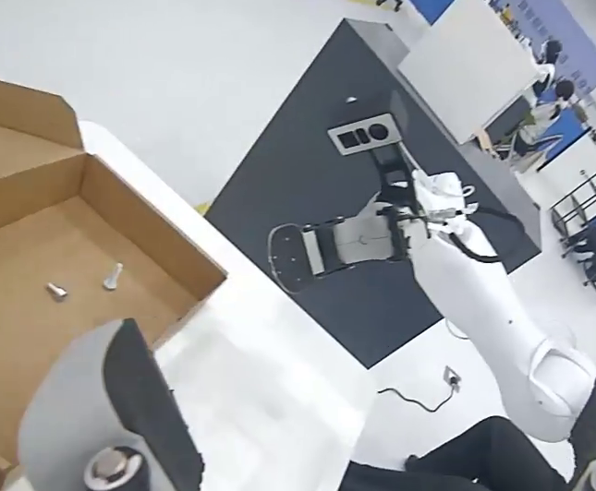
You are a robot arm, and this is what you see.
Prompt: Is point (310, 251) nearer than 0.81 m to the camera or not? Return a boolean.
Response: true

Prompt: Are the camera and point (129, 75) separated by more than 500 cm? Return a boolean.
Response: false

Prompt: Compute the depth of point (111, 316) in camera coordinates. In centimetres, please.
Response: About 53.2 cm.

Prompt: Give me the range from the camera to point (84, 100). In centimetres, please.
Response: 194.0 cm or so.

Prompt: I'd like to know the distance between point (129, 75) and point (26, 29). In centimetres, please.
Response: approx 39.3 cm

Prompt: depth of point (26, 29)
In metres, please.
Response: The depth is 1.994 m.

